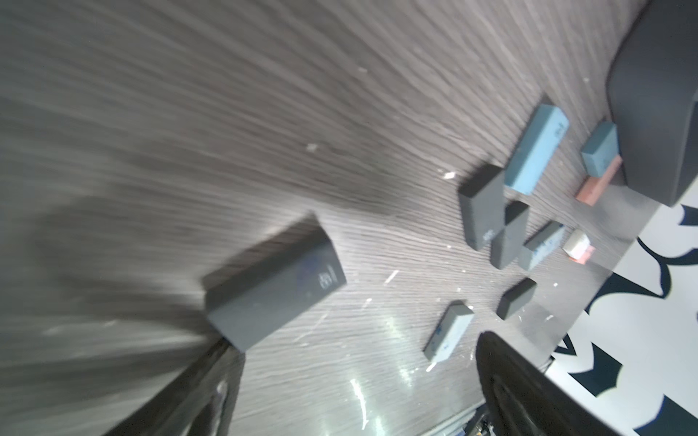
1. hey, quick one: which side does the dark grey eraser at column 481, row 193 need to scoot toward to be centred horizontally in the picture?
left
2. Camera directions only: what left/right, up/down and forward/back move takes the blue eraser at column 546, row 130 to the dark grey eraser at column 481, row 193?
left: 38mm, down: 31mm, back: 7mm
